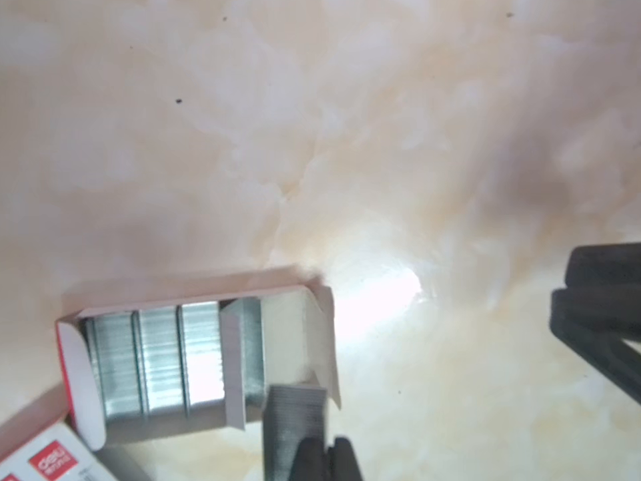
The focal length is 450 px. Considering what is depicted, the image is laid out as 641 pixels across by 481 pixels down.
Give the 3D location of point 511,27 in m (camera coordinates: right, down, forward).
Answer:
(0.064, -0.067, 0.145)

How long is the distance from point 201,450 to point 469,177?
4.98 inches

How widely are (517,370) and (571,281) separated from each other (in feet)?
0.188

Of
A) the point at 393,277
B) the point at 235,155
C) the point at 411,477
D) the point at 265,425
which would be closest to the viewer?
the point at 265,425

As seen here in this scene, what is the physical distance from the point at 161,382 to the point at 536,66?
6.26 inches

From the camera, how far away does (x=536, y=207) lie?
0.163 metres

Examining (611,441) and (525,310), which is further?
(611,441)

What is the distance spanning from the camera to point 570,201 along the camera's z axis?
0.544 ft

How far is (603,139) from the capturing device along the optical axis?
0.535 ft

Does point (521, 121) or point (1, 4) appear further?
point (521, 121)

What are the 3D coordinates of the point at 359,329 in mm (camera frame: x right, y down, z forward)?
(13, 29, 159)

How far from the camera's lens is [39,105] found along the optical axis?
0.121 m

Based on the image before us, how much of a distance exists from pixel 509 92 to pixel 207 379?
0.443 ft

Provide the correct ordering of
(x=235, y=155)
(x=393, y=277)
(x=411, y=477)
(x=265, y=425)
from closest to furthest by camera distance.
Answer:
(x=265, y=425) < (x=235, y=155) < (x=393, y=277) < (x=411, y=477)

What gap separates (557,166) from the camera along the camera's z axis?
0.529 ft

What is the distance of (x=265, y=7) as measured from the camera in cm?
12.7

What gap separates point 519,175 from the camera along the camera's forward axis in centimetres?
15.9

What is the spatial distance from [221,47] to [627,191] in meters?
0.157

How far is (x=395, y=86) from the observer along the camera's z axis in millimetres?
141

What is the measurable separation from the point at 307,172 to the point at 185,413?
8.3 centimetres

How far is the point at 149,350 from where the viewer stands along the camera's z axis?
0.470 feet

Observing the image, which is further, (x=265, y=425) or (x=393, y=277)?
(x=393, y=277)

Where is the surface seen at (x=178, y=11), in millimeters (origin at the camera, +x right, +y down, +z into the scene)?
(-40, -61, 123)
